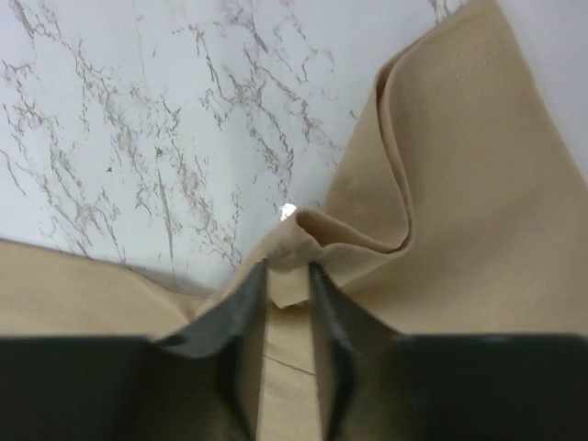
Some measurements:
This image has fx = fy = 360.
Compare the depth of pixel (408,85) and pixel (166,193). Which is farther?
pixel (166,193)

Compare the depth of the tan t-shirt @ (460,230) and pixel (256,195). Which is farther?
pixel (256,195)

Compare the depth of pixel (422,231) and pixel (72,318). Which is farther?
pixel (72,318)

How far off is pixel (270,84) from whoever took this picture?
172mm

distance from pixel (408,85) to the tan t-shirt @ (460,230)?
67mm

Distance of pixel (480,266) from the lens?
159mm

